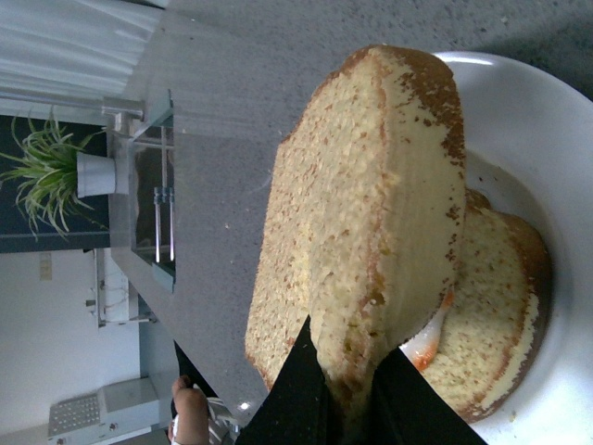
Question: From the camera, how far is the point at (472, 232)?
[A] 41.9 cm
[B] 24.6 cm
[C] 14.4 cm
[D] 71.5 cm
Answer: [C]

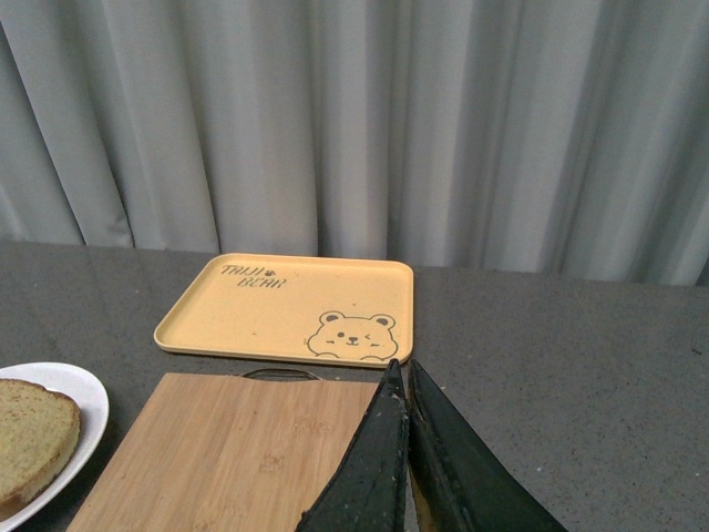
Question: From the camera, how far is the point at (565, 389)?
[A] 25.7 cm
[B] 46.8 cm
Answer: [B]

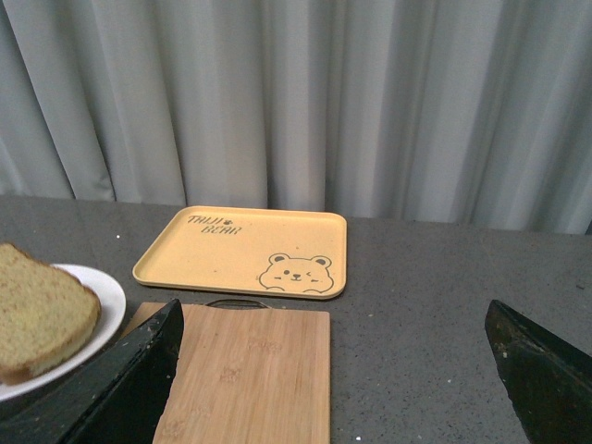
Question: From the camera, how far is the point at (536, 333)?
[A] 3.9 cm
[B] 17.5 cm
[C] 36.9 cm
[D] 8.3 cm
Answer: [D]

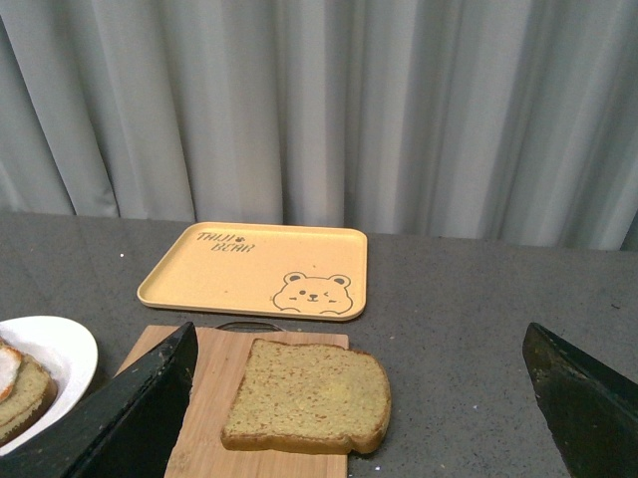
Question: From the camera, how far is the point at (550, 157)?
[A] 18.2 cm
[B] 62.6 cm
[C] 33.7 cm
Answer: [B]

